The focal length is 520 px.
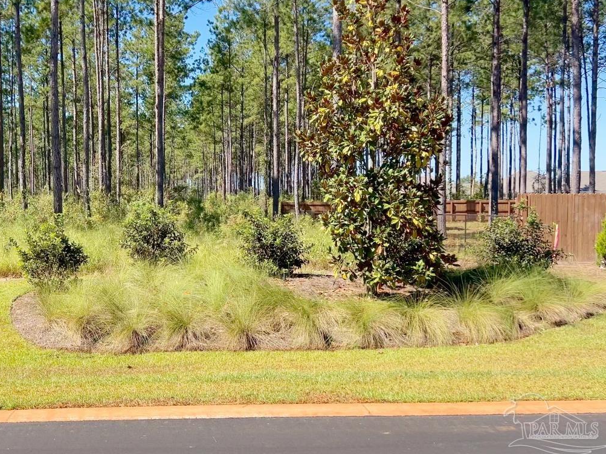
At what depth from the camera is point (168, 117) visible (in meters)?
42.2

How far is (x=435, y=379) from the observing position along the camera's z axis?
230 inches

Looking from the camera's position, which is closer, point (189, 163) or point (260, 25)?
point (260, 25)

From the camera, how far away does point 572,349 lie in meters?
7.35

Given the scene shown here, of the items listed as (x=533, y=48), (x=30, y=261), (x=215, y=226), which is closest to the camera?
(x=30, y=261)

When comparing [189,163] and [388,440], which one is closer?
[388,440]

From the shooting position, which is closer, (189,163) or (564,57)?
(564,57)

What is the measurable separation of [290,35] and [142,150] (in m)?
36.0

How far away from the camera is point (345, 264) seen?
9.56 m

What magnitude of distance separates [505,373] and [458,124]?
4359cm

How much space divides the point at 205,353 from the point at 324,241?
798cm

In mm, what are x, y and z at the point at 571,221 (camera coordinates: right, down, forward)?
(8409, -180, 16208)

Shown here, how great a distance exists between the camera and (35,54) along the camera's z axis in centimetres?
3236

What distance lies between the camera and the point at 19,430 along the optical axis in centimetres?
440

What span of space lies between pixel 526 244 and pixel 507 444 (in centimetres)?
774

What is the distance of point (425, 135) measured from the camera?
8.75 meters

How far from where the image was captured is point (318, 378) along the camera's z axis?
19.1 ft

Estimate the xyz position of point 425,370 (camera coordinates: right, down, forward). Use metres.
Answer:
(1.50, 1.75, 6.33)

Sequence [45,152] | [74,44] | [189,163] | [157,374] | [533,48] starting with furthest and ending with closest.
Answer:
1. [189,163]
2. [45,152]
3. [533,48]
4. [74,44]
5. [157,374]

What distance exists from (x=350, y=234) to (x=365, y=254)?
0.44 m

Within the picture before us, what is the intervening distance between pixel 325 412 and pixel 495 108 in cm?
2377

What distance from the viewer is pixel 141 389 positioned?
5.44 m

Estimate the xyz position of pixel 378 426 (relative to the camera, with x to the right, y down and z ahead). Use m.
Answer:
(0.67, 1.76, 4.56)
